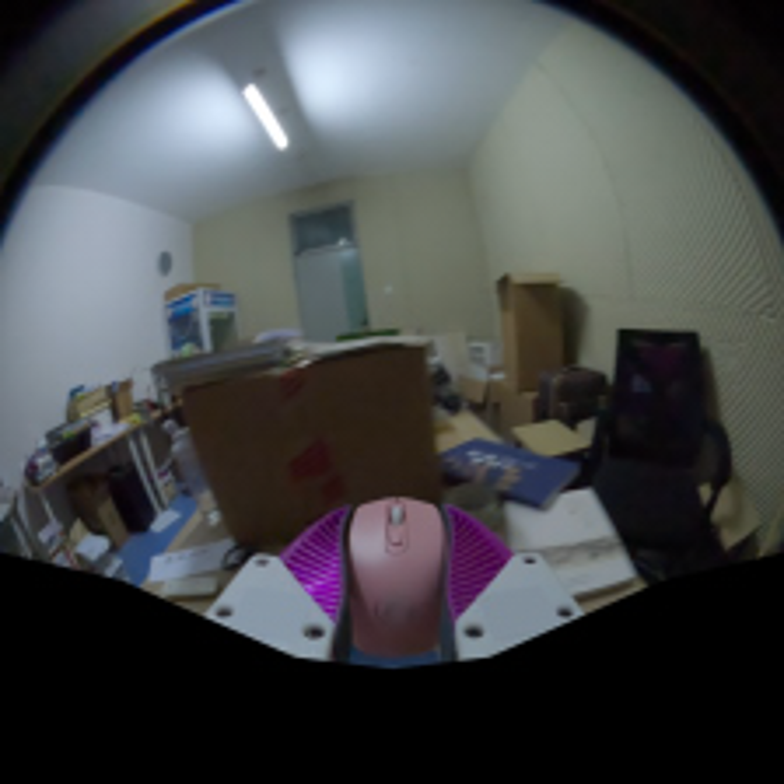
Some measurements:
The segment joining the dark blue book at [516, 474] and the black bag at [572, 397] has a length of 124.1 centimetres.
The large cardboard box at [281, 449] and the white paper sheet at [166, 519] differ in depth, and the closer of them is the large cardboard box.
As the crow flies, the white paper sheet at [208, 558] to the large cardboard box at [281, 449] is 28.5 centimetres.
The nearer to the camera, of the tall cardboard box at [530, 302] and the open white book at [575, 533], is the open white book.
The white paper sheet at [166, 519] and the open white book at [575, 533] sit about 244.0 centimetres from each other.
